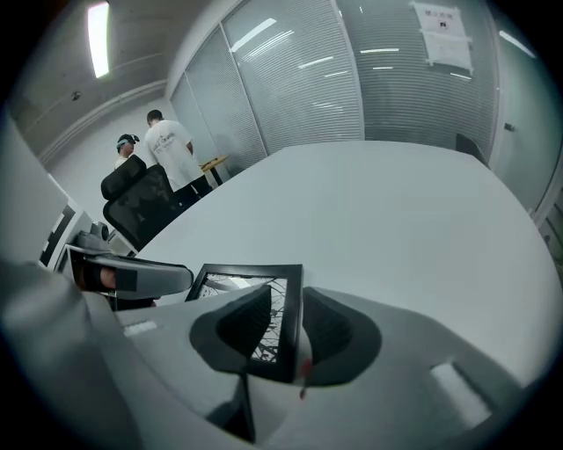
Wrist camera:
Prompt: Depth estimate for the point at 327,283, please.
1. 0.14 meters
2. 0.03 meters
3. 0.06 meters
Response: 1

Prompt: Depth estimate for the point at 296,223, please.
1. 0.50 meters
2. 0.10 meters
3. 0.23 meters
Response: 3

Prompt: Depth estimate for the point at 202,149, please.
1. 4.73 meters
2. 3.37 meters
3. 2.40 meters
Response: 3

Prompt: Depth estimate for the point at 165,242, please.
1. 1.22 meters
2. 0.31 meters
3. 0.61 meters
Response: 2

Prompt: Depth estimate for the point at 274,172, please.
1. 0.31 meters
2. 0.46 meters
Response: 2

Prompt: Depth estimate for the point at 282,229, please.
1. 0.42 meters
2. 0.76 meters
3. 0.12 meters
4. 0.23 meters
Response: 4

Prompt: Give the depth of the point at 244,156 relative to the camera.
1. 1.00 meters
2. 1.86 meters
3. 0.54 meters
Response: 2

